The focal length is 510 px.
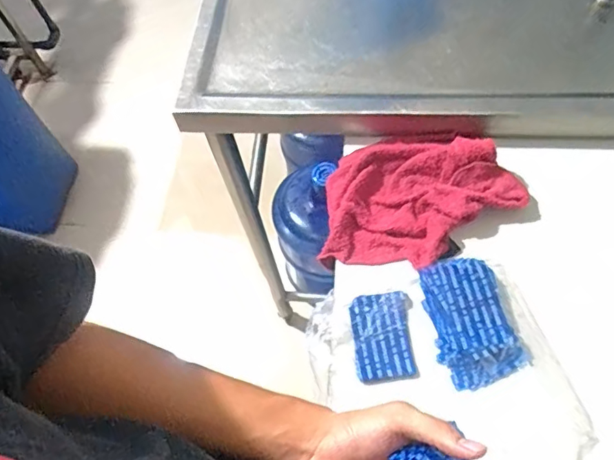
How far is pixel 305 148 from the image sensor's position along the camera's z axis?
1280mm

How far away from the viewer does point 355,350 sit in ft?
1.653

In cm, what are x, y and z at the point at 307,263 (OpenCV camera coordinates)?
(0.2, 7.8, 119.0)

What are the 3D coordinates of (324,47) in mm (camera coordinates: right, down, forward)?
(22, -232, 646)

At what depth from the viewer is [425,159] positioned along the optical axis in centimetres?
58.1

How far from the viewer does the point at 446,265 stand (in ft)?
1.715

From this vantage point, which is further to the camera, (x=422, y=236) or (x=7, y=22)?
(x=7, y=22)

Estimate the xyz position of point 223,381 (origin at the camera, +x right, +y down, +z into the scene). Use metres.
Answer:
(-0.062, 0.113, 0.378)

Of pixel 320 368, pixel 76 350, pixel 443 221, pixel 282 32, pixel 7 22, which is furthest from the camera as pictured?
pixel 7 22

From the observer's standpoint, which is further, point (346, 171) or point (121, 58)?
point (121, 58)

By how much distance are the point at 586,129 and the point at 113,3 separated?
2.031 m

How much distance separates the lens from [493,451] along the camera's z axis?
463 millimetres

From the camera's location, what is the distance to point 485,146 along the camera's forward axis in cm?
55.3

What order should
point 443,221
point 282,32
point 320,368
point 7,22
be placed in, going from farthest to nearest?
point 7,22
point 282,32
point 443,221
point 320,368

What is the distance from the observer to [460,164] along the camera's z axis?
0.560 m

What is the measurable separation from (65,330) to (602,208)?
54.4cm

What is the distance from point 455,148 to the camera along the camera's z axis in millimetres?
559

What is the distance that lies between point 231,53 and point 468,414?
51.9 cm

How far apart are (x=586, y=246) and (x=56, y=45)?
6.337 feet

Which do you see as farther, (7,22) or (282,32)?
(7,22)

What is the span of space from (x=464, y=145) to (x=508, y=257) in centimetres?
13.0

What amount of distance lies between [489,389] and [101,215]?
1.402 m

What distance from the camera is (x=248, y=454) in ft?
1.195
